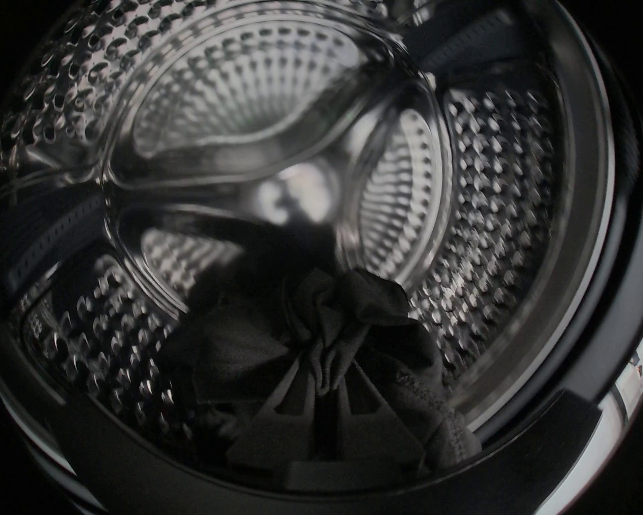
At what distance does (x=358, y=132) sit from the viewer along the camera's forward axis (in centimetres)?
15.9

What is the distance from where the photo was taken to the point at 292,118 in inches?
5.51

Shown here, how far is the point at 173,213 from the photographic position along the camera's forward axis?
15.1 cm

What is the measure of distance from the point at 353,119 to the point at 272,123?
83 millimetres

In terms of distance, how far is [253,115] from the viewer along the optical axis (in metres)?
0.131

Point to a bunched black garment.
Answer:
(362,314)

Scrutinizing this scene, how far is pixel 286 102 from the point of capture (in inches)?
5.16

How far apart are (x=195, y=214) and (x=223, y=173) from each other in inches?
2.03

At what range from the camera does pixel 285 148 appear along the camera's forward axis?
0.495ft

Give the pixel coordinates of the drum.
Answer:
(282, 86)

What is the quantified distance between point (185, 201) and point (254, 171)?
80 millimetres

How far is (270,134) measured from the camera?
0.469 feet

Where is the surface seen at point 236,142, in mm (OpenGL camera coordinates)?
(-81, 110, -139)

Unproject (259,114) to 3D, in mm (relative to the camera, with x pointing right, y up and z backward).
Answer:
(-59, 136, -132)

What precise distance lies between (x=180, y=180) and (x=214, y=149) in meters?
0.049

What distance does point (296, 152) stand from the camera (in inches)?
6.07
